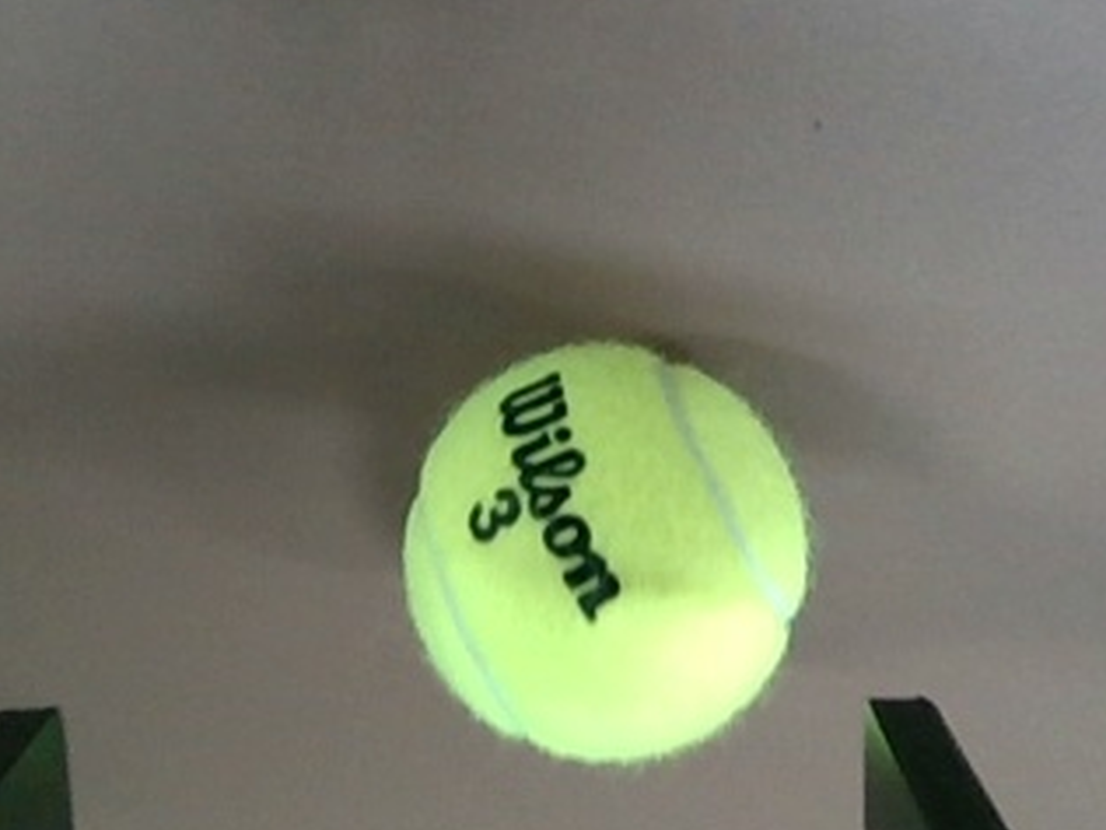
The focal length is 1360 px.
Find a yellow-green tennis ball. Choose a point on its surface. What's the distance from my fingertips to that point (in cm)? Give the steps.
Where the fingertips would meet: pixel (468, 733), depth ≈ 16.4 cm
Yellow-green tennis ball: pixel (607, 516), depth ≈ 20.3 cm
Forward = object depth - fingertip depth = 20.3 - 16.4 = 3.9 cm
Right of the fingertips ≈ 1.8 cm
Down from the fingertips ≈ -1.8 cm
Distance = √(forward² + right² + down²) = √(3.9² + 1.8² + (-1.8)²) = 4.7 cm
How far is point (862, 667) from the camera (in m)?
0.273
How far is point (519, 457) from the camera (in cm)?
21.1
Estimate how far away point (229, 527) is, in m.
0.276
